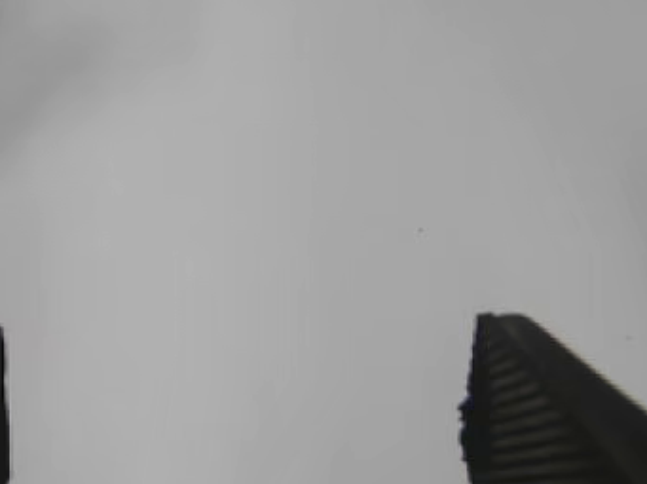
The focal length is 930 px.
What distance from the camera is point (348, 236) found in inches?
16.13

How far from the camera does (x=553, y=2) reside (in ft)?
1.631

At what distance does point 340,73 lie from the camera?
463 mm

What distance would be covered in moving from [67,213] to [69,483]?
12.3 cm

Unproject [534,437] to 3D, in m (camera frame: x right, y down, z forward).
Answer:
(0.022, 0.020, 0.101)

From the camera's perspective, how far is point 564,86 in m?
0.464

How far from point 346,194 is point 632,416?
329 millimetres

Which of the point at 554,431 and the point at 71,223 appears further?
the point at 71,223

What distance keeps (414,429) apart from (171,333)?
0.339ft

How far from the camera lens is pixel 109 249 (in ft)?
1.312

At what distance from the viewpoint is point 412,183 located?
427 millimetres

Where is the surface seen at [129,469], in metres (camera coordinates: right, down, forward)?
(-0.072, 0.084, 0.347)

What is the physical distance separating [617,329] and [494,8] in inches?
7.51

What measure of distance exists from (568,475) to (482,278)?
0.310 meters

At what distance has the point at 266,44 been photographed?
0.473 metres

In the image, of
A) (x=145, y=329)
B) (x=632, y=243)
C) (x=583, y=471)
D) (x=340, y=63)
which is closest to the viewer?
(x=583, y=471)

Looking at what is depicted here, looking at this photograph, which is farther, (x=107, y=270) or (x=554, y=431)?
(x=107, y=270)

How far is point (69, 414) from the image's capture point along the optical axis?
1.172ft

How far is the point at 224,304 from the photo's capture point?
38.7 centimetres

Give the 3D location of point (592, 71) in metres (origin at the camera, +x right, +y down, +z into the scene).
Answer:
(0.133, -0.085, 0.471)

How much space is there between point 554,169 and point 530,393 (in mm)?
347

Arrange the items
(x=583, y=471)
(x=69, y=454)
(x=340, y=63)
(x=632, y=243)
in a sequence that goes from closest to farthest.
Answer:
(x=583, y=471)
(x=69, y=454)
(x=632, y=243)
(x=340, y=63)

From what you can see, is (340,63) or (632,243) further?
(340,63)
